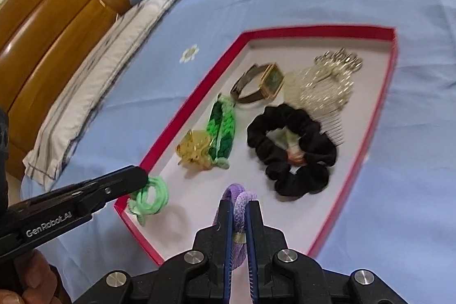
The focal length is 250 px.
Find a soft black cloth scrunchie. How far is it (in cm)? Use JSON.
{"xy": [311, 178], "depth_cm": 17.4}
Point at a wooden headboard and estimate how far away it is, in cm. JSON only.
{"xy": [54, 7], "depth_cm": 72.8}
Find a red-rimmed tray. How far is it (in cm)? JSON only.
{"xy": [306, 220], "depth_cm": 17.3}
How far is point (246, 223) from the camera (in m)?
0.105
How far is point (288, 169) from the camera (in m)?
0.182
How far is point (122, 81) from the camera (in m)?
0.569
